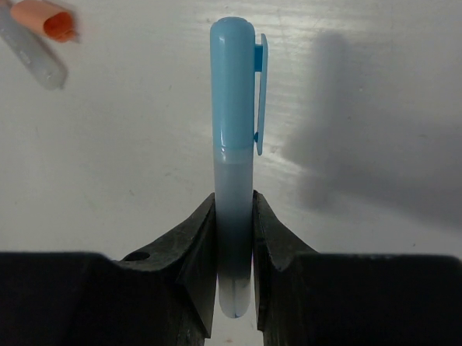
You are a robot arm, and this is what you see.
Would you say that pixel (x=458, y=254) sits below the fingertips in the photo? Yes.
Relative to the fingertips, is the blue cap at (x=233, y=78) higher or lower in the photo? Higher.
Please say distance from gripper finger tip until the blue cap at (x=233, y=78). About 2.8 in.
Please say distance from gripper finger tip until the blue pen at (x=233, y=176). About 1.9 in.
